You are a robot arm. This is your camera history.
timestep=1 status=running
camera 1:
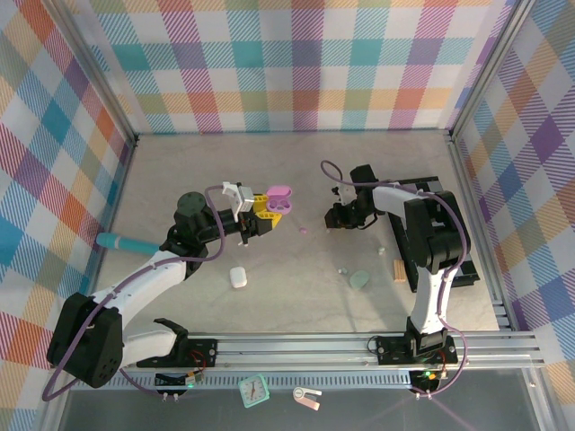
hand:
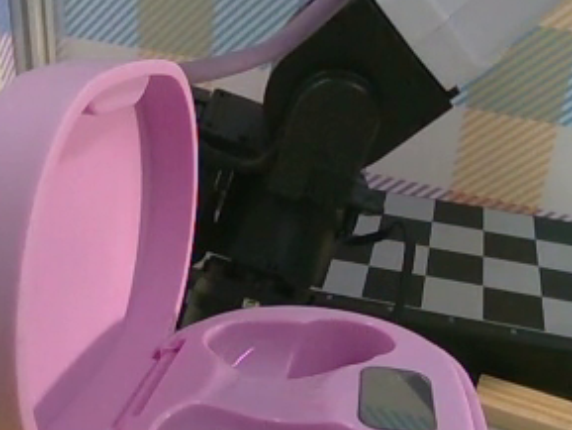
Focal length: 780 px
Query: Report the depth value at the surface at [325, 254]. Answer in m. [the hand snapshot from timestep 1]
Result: about 0.349 m
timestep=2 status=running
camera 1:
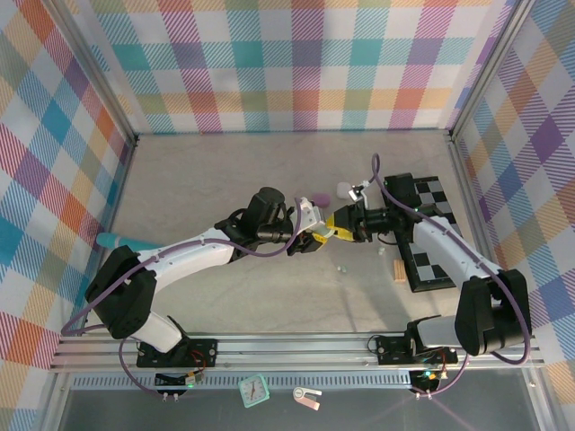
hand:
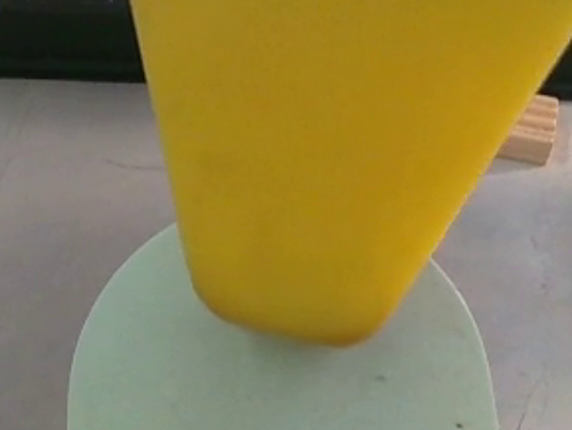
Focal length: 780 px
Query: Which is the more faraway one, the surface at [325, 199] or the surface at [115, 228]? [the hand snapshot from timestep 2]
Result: the surface at [115, 228]
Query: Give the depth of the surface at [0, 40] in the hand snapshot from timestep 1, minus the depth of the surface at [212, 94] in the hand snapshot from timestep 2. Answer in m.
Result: 0.775 m
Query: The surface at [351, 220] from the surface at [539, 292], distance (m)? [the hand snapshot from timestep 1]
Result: about 0.229 m
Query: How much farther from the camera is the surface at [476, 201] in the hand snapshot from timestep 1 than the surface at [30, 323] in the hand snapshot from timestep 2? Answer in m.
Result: 0.479 m
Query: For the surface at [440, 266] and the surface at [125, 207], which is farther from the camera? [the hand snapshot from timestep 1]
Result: the surface at [440, 266]
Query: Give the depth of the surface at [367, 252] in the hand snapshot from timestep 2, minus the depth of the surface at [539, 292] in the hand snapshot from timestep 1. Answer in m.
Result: -0.476 m
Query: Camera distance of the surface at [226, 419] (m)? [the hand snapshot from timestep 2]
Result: about 0.068 m
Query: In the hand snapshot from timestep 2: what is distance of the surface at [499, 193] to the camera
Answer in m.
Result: about 0.330 m
